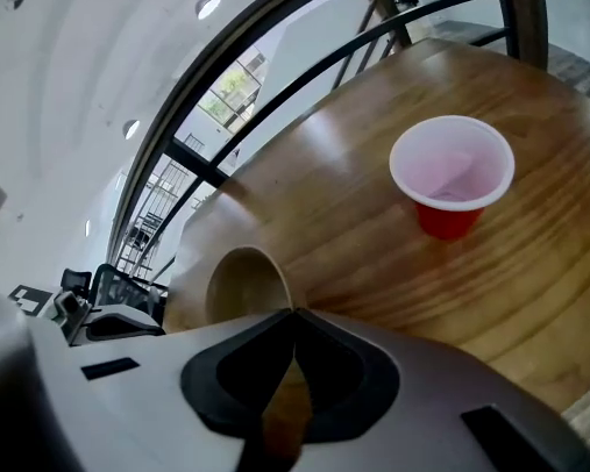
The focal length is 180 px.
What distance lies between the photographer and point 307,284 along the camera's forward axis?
0.723ft

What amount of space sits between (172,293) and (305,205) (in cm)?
51.0

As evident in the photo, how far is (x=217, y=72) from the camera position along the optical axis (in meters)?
0.31

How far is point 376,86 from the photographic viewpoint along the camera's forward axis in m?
0.29

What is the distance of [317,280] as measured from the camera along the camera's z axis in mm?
215

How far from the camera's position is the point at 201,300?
0.36 metres

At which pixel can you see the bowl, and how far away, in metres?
(243,284), 0.162 metres

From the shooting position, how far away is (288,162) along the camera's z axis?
369 mm

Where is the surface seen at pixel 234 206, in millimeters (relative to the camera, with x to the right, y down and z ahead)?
(-158, -76, 437)

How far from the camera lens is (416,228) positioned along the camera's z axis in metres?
0.17

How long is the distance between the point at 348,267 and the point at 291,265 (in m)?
0.09

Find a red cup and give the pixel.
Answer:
(453, 174)

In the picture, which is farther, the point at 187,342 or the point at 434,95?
the point at 434,95

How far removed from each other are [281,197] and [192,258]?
13.60 inches

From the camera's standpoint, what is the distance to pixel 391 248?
175 mm

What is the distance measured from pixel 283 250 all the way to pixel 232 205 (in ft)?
0.84

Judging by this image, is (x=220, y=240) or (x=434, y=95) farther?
(x=220, y=240)

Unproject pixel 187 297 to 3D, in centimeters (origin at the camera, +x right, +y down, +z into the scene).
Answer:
(-27.9, 16.3, 40.8)
